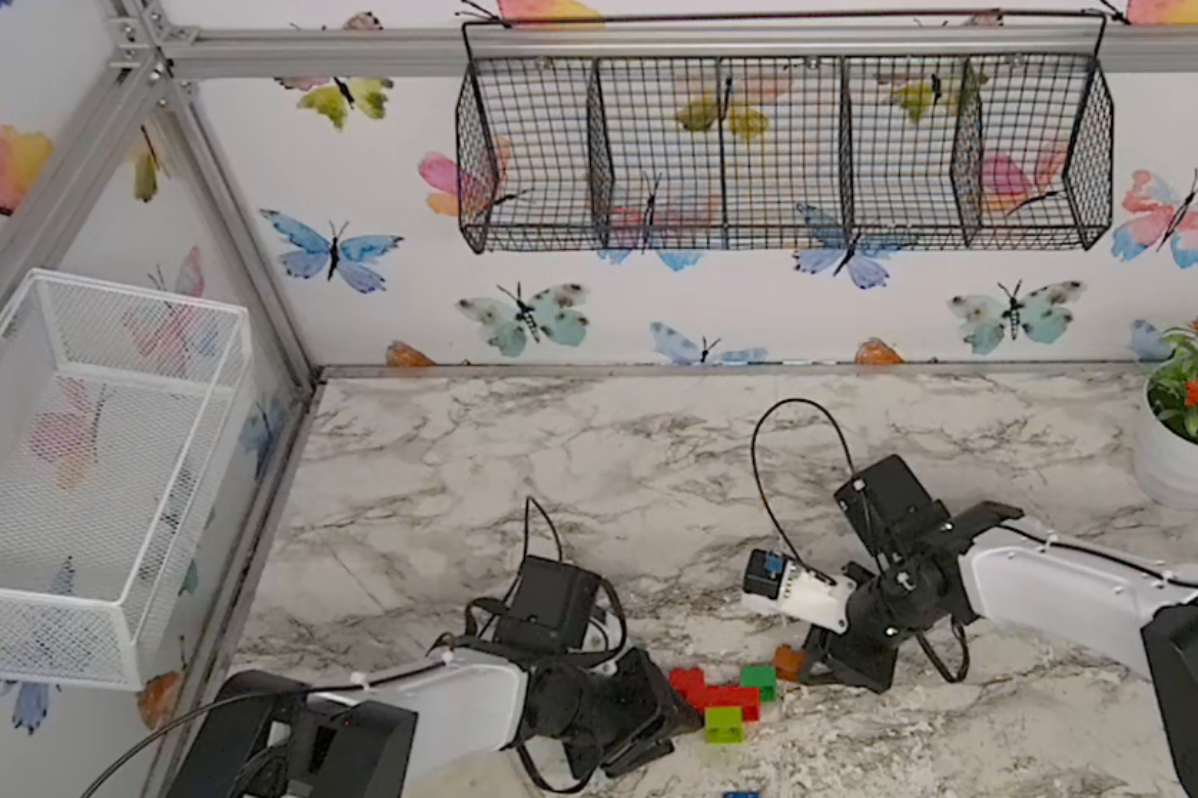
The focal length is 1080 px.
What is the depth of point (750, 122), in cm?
99.1
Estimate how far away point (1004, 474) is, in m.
1.144
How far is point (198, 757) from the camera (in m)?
0.496
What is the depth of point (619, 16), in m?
0.956
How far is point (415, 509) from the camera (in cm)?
111.6
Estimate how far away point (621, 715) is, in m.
0.842
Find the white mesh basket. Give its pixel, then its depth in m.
(69, 481), 0.885 m
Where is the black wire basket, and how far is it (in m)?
(644, 127), 0.992 m
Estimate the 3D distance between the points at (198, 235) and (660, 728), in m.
0.688
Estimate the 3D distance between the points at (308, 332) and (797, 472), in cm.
58.3
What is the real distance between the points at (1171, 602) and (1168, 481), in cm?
52.8
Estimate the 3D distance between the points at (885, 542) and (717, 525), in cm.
31.5
